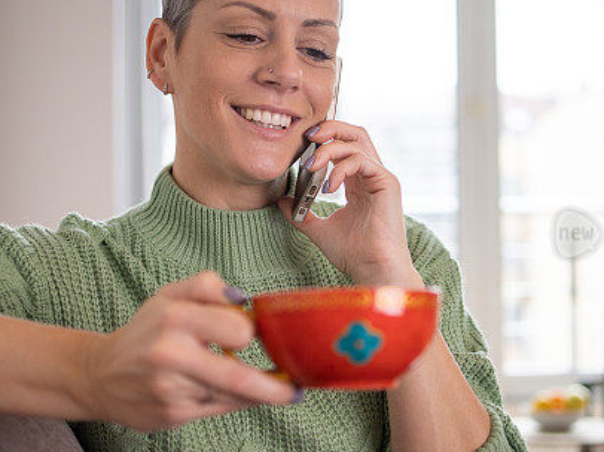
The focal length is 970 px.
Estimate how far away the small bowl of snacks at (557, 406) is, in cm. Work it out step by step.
Opposite edges: (531, 409), (588, 409)
Actual size ≈ 21.4 cm
Size in the image = 588 - 531 = 57 px
Distance from the camera = focal length × actual size / size in the image = 970 × 21.4 / 57 = 364.2 cm
